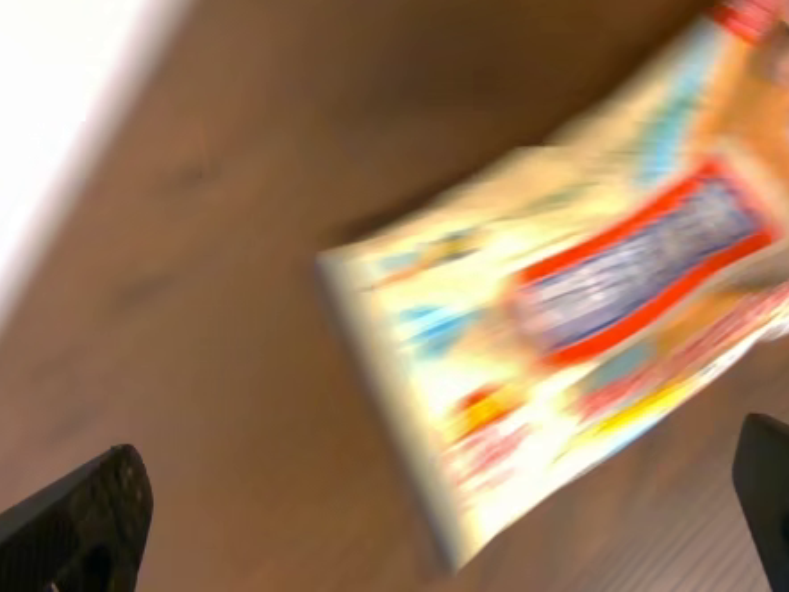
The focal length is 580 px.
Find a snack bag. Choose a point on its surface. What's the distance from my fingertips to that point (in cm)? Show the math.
Where the fingertips would meet: pixel (422, 481), depth ≈ 9.5 cm
Snack bag: pixel (557, 300), depth ≈ 24.7 cm
Forward = object depth - fingertip depth = 24.7 - 9.5 = 15.2 cm
Right of the fingertips ≈ 5.8 cm
Down from the fingertips ≈ -2.1 cm
Distance = sqrt(forward^2 + right^2 + down^2) = sqrt(15.2^2 + 5.8^2 + (-2.1)^2) = 16.4 cm
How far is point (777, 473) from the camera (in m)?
0.082
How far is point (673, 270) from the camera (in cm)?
22.9
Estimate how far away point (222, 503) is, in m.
0.309
